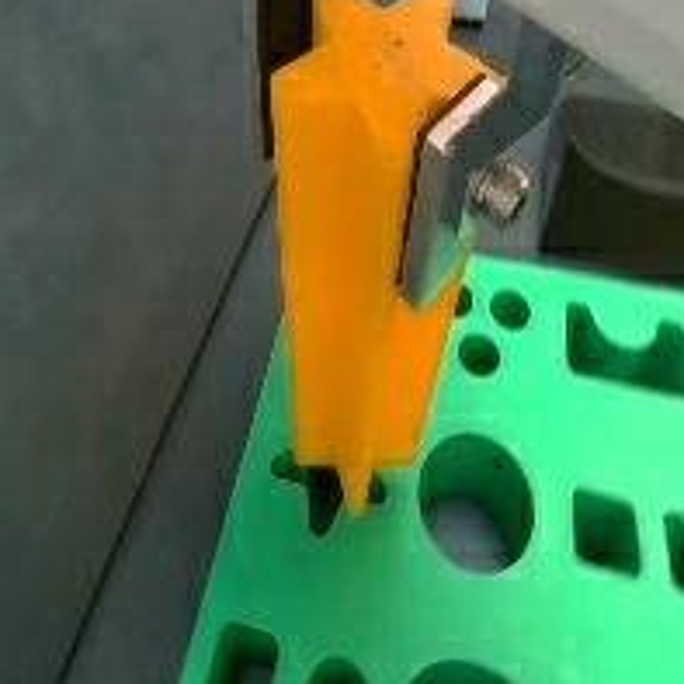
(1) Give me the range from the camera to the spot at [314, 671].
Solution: 226 millimeters
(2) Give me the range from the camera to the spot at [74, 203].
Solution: 308 millimeters
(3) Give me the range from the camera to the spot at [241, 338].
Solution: 366 millimeters
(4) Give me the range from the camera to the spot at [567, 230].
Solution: 382 millimeters
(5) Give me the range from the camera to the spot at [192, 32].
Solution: 394 millimeters
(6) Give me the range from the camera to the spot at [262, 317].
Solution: 374 millimeters
